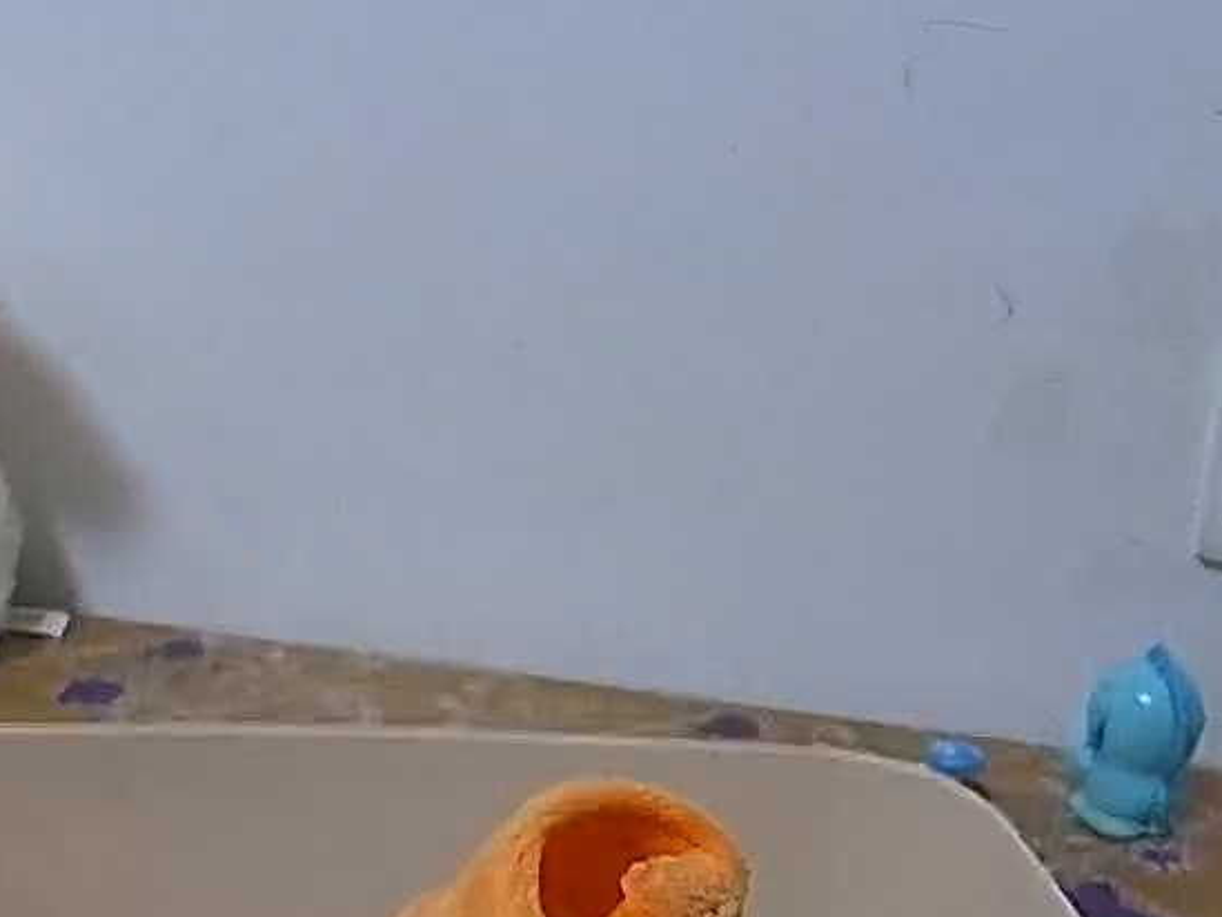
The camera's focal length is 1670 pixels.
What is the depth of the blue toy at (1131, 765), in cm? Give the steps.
True size: about 7.5 cm
Opposite edges: (1114, 838), (1162, 645)
Apparent size = sqrt((1162 - 1114)^2 + (838 - 645)^2) = 199 px
Depth = focal length * true size / apparent size = 1670 * 7.5 / 199 = 62.9 cm
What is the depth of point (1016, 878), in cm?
34.4
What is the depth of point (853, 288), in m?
0.631
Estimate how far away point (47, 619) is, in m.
0.748
